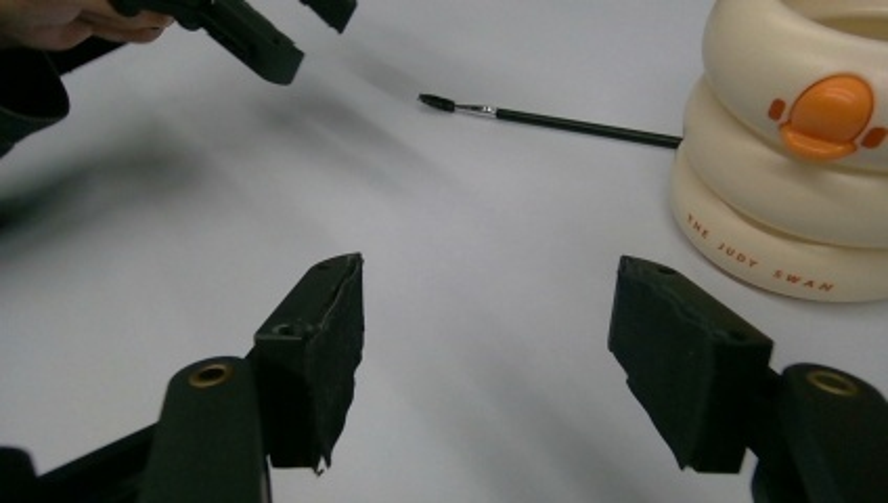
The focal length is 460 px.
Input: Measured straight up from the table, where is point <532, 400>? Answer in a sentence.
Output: It's 0cm up.
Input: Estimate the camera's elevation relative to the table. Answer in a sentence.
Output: It's 17cm up.
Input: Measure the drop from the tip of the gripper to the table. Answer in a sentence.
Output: The drop is 8cm.
